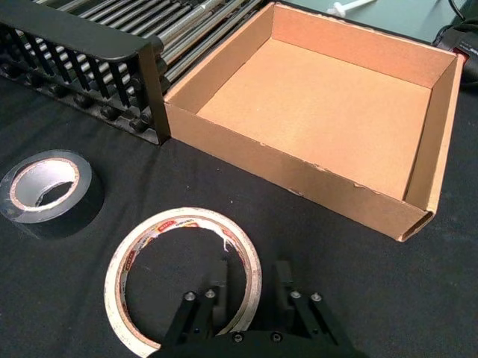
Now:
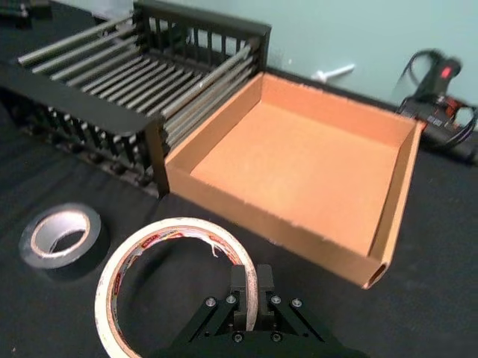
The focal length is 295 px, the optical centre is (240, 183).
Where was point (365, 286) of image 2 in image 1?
[400, 239]
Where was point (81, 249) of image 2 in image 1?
[70, 201]
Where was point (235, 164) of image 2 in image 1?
[245, 107]
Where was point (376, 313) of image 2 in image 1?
[413, 269]
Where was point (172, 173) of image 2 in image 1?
[174, 113]
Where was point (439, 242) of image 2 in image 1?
out of view
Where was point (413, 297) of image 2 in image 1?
[454, 251]
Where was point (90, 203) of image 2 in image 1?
[79, 150]
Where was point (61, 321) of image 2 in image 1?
[52, 283]
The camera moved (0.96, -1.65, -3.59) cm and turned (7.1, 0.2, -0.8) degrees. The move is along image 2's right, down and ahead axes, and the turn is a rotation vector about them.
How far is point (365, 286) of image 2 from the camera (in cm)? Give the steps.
Match in image 1: (400, 239)
Lens distortion: small
Without the rotation = (400, 239) rotated by (-7.1, -0.2, 0.8) degrees = (403, 280)
Disparity in x = 403 - 365 = 38 px
Pixels from centre = 403 - 240 = 163 px
Depth = (focal length · move right - pixels from centre · move ahead) / disparity = (295 · 0.96 - 163 · (-3.59)) / 38 = (283.2 - (-585.17)) / 38 = 868.37 / 38 = 22.9 cm
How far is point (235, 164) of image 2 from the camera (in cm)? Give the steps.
Match in image 1: (245, 107)
Lens distortion: small
Without the rotation = (245, 107) rotated by (-7.1, -0.2, 0.8) degrees = (245, 145)
Disparity in y = 145 - 164 = -19 px
Pixels from centre = 145 - 183 = -38 px
Depth = (focal length · move down - pixels from centre · move ahead) / disparity = (295 · (-1.65) - (-38) · (-3.59)) / (-19) = (-486.75 - 136.42) / (-19) = -623.17 / (-19) = 32.8 cm
